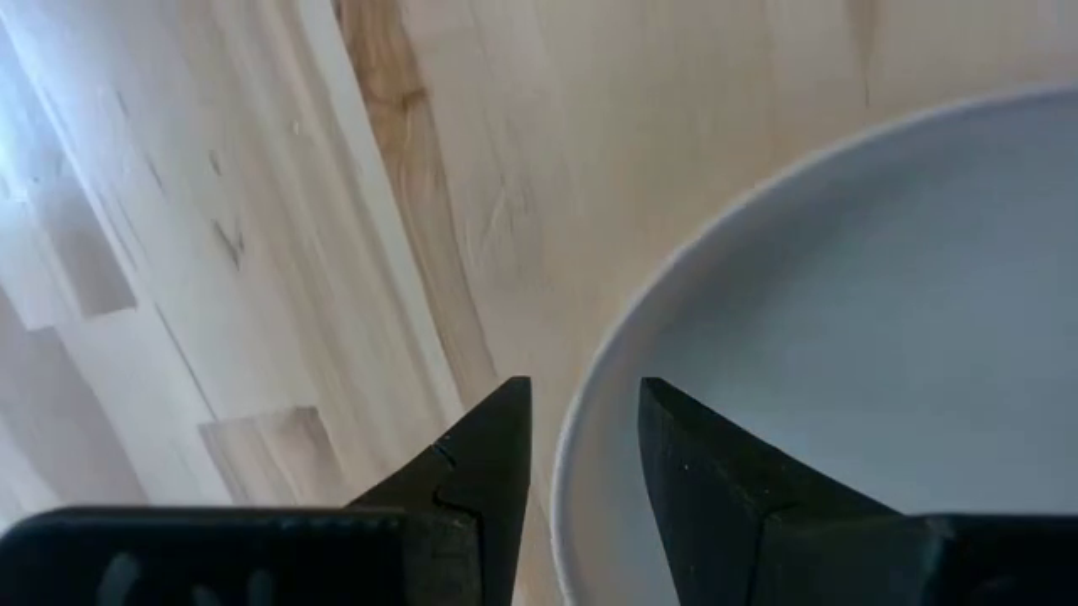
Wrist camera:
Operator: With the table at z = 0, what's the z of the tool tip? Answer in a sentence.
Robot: The drop is 0.029 metres.
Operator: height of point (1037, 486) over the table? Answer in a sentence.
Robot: It's 0.000 metres up.
